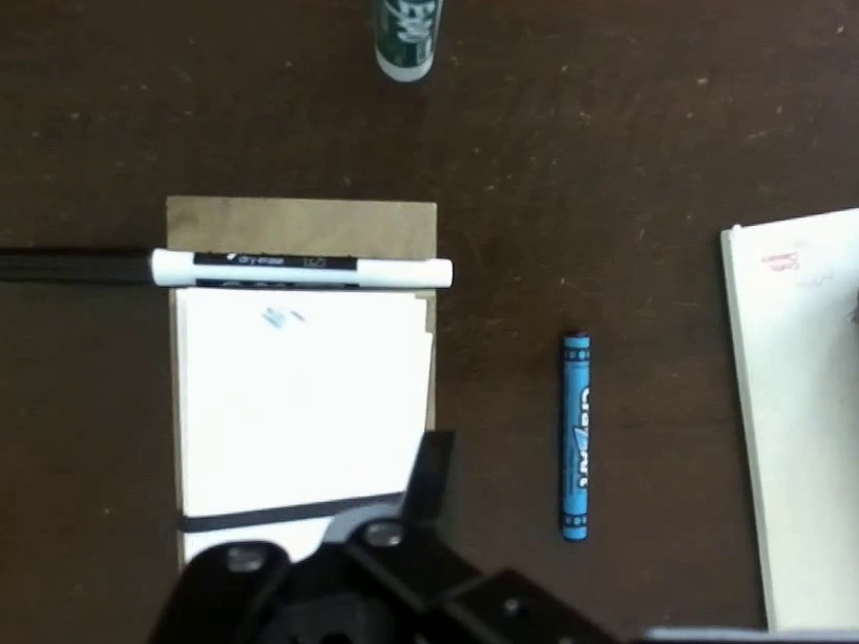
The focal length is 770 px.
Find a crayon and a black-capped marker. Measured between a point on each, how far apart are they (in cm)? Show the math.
Crayon: at (577, 439), depth ≈ 27.1 cm
Black-capped marker: at (301, 271), depth ≈ 23.6 cm
Gap across the image ≈ 10.3 cm
Depth gap = 27.1 - 23.6 = 3.5 cm
Total distance = √(gap across the image² + depth gap²) = √(10.3² + 3.5²) = 10.9 cm
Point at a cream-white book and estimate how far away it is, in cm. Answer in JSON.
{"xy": [784, 408], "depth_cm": 28.2}
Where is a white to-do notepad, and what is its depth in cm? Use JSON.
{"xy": [301, 396], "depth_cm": 23.8}
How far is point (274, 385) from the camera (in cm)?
23.6
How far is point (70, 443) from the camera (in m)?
0.251
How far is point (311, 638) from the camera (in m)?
0.111
